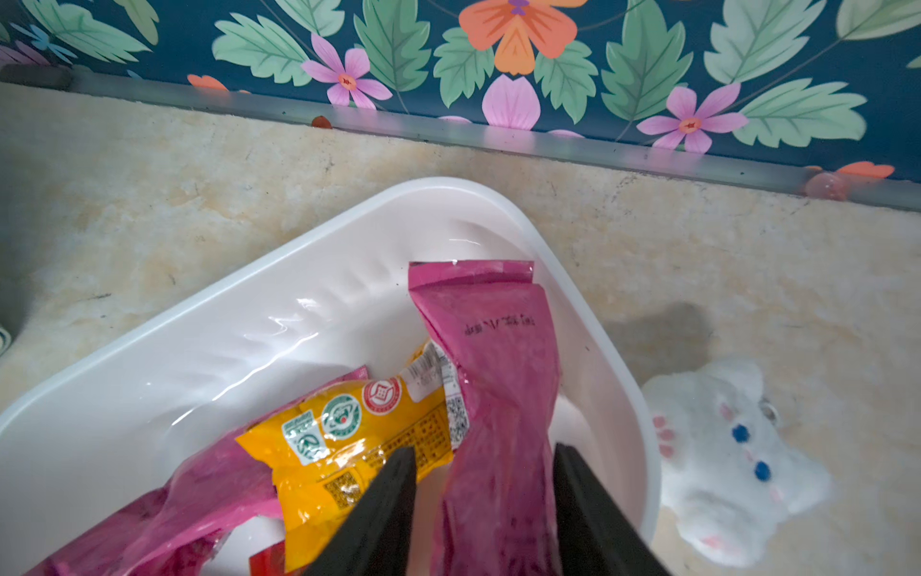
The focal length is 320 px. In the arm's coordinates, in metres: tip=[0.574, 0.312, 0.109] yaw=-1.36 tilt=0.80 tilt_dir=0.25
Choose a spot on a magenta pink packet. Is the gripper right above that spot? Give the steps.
Magenta pink packet: at (497, 380)
Where the gripper would land: (472, 466)
Gap right in the picture ≈ 0.008 m
Gap up in the picture ≈ 0.023 m
Picture right, in the arm's axes = (cos(yaw), sin(yaw)) = (cos(-1.36), sin(-1.36)) = (0.209, -0.978)
Picture up, in the arm's axes = (-sin(yaw), cos(yaw)) = (0.978, 0.209)
Move = gap right · picture right + gap up · picture up = 0.008 · (0.209, -0.978) + 0.023 · (0.978, 0.209) = (0.024, -0.003) m
New position = tip + move = (0.574, 0.312) + (0.024, -0.003) = (0.598, 0.309) m
Distance to move = √(0.024² + (-0.003)²) = 0.024 m
Lined up (within 0.02 m)? 0.024 ≥ 0.02, so no
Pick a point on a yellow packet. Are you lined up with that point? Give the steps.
Yellow packet: at (348, 450)
Where the gripper would land: (472, 466)
Gap right in the picture ≈ -0.048 m
Gap up in the picture ≈ 0.000 m
Picture right, in the arm's axes = (cos(yaw), sin(yaw)) = (cos(-1.36), sin(-1.36)) = (0.209, -0.978)
Picture up, in the arm's axes = (-sin(yaw), cos(yaw)) = (0.978, 0.209)
Move = gap right · picture right + gap up · picture up = -0.048 · (0.209, -0.978) + 0.000 · (0.978, 0.209) = (-0.010, 0.047) m
New position = tip + move = (0.574, 0.312) + (-0.010, 0.047) = (0.564, 0.359) m
Distance to move = √((-0.010)² + 0.047²) = 0.048 m
Lined up (within 0.02 m)? 0.048 ≥ 0.02, so no
